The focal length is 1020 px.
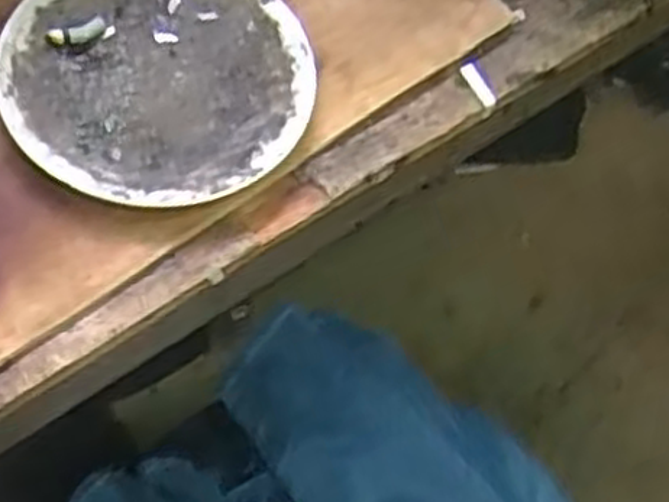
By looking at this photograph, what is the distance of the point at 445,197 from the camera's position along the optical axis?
146.2cm

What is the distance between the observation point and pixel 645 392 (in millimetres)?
1398

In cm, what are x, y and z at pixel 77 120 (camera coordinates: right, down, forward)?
(-14.0, -7.1, 55.3)

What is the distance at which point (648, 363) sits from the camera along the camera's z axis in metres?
1.43

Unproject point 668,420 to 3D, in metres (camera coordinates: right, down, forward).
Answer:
(0.439, 0.224, 1.361)

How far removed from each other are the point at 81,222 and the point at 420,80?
22.0 cm

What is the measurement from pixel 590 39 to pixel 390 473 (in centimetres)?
41.0

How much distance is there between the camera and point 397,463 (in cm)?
87.9

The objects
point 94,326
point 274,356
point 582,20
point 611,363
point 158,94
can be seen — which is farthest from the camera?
point 611,363

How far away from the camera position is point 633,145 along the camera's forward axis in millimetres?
1563

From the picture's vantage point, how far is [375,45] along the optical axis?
619mm

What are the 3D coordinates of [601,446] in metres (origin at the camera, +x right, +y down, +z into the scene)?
(0.354, 0.260, 1.367)

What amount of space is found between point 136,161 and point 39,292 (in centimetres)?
8.9

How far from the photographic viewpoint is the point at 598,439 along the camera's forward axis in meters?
1.38

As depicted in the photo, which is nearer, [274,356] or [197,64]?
[197,64]

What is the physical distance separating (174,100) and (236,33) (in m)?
0.06

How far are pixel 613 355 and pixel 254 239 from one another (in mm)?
998

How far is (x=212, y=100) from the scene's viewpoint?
1.893 ft

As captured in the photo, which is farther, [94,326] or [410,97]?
[410,97]

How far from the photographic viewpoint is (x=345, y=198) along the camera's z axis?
58.0 cm

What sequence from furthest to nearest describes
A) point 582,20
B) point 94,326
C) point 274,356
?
point 274,356
point 582,20
point 94,326

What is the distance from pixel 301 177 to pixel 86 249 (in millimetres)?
128

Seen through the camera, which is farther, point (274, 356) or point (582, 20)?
point (274, 356)
